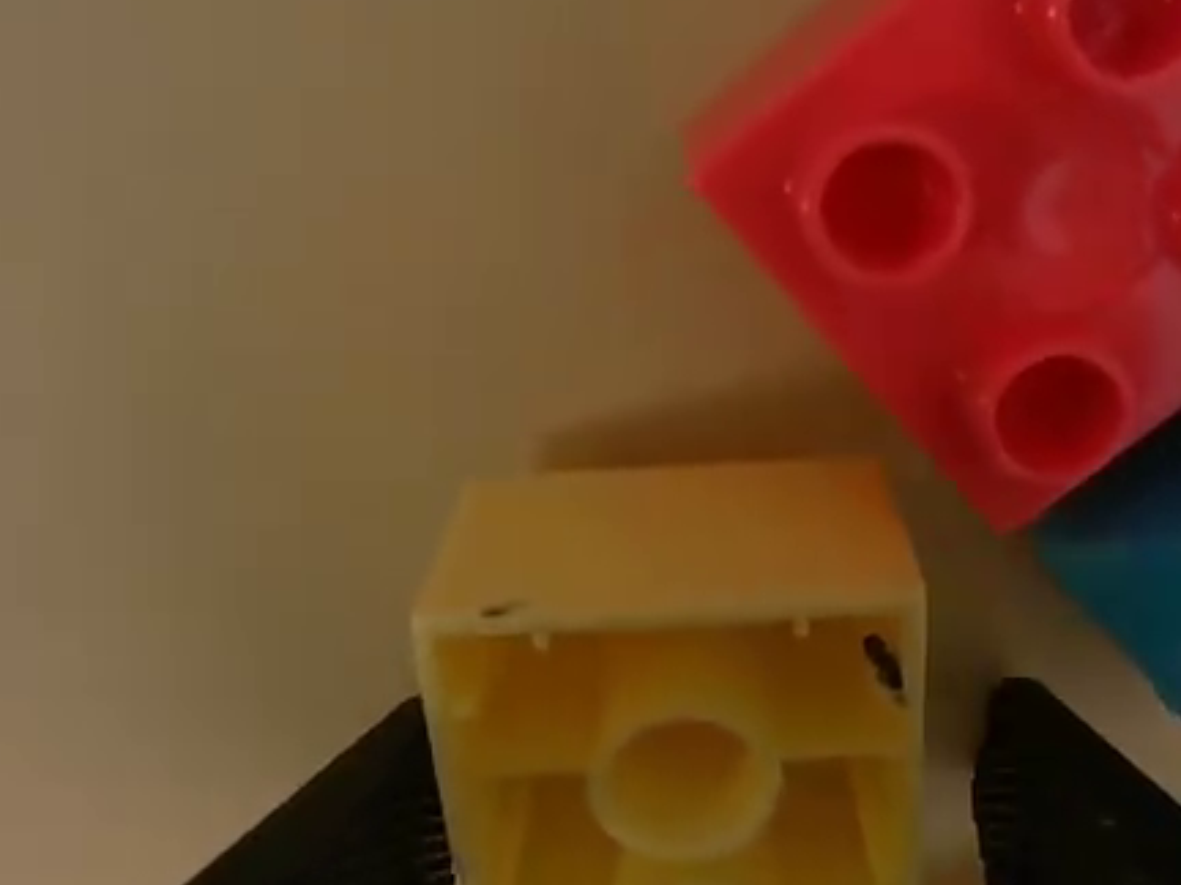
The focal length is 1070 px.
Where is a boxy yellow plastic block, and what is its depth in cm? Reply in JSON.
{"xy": [671, 536], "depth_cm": 7.4}
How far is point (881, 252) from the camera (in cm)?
6.1
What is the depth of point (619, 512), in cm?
7.8
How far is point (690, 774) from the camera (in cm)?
7.4
